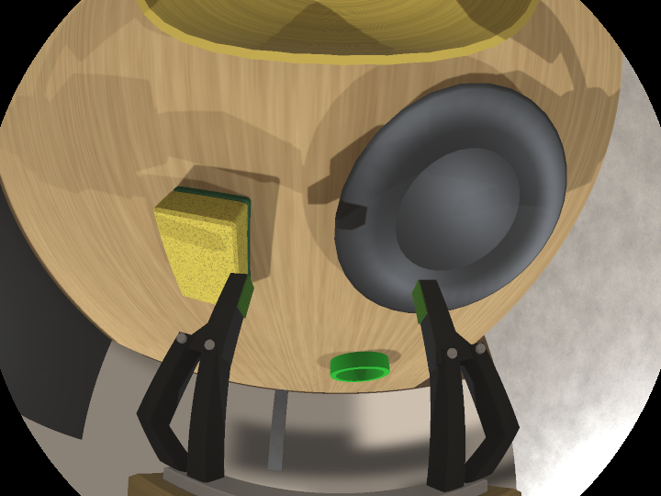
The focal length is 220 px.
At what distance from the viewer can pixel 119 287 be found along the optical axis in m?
0.213

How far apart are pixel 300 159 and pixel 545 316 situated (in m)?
0.699

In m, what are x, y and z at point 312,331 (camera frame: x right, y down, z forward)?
(-0.021, 0.097, 0.244)

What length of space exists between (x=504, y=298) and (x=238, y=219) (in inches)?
11.78

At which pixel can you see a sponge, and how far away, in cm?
[205, 239], 11.3 cm

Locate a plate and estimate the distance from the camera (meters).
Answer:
(452, 197), 0.122 meters

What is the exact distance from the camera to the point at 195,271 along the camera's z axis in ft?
0.436

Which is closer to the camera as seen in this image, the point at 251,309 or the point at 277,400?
the point at 251,309

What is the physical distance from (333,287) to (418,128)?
14.0 cm

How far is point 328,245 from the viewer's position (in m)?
0.156

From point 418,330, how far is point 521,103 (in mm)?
255

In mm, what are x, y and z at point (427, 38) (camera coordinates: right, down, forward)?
(34, -73, 46)

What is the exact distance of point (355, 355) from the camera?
0.930 ft

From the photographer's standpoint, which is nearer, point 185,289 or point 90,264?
point 185,289

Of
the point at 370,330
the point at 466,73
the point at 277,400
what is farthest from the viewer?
the point at 277,400

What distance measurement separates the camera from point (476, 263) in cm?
16.0

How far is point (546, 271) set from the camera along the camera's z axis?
0.390 meters

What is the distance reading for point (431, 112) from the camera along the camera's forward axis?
0.078 m

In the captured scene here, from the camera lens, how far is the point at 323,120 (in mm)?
99
